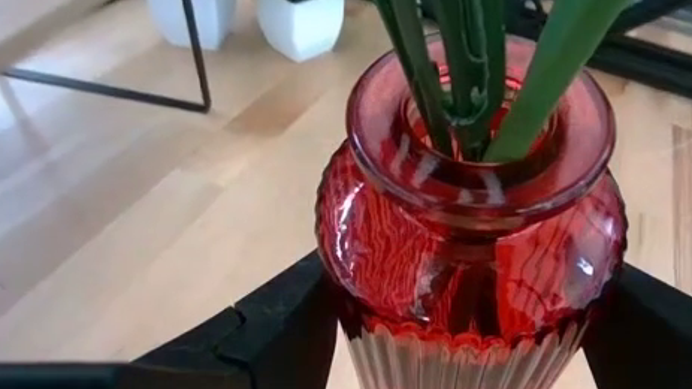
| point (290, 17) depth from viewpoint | 465 millimetres |
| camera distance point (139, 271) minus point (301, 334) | 243 millimetres |
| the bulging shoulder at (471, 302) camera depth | 72 millimetres |
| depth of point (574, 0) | 52 millimetres |
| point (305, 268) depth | 92 millimetres |
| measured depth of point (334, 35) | 512 millimetres |
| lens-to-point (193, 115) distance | 435 millimetres |
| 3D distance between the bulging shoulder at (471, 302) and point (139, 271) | 291 millimetres |
